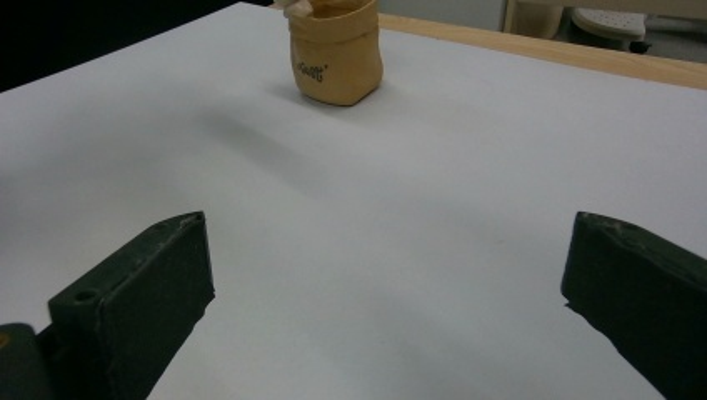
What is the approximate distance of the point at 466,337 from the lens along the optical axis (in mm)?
163

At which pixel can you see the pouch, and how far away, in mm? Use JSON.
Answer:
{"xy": [335, 52], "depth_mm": 291}

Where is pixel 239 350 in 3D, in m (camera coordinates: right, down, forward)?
(-0.054, 0.072, 0.173)

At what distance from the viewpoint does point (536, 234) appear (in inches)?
7.81

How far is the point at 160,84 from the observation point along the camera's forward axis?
419 millimetres

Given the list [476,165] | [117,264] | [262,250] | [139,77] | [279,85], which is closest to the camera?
[117,264]

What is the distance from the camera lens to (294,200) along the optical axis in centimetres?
24.4

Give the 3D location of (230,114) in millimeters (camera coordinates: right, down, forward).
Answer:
(-116, -81, 344)

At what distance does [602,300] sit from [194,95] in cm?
40.3

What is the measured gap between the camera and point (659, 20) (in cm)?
154.8

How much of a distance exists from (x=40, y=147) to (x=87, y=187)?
11.3cm

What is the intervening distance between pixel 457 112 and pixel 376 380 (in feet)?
0.715

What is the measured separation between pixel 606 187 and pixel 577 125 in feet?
0.219

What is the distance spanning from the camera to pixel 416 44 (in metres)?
0.406

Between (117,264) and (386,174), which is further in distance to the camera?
(386,174)

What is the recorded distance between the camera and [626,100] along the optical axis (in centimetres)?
27.6

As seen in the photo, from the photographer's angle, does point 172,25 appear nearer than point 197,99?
No

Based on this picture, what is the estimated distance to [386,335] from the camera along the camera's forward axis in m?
0.169
